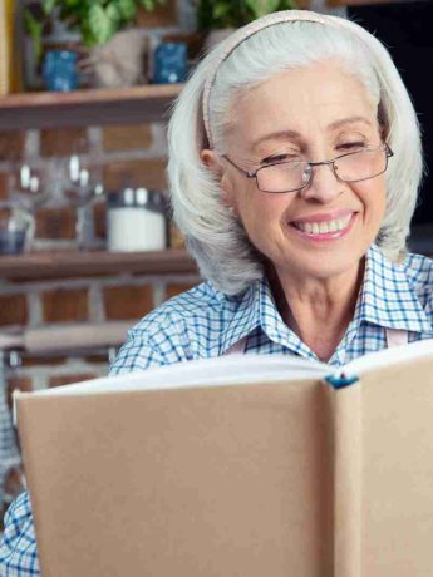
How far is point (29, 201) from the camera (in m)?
2.527
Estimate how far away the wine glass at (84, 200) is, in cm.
251.8
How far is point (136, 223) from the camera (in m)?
2.467
